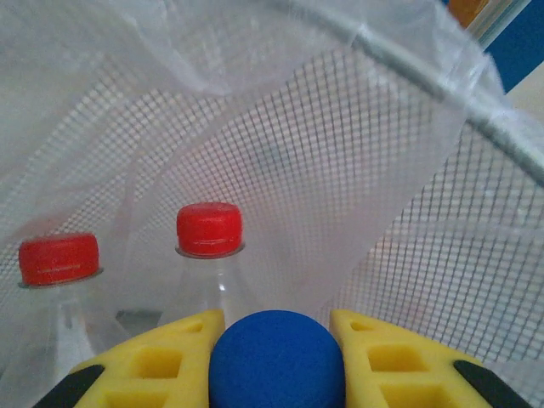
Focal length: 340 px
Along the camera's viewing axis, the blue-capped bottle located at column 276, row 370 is 58 millimetres out.
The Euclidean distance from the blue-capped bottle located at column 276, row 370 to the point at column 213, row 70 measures 91 millimetres.
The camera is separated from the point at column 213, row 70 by 109 millimetres.
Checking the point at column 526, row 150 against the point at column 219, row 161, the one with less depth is the point at column 526, row 150.
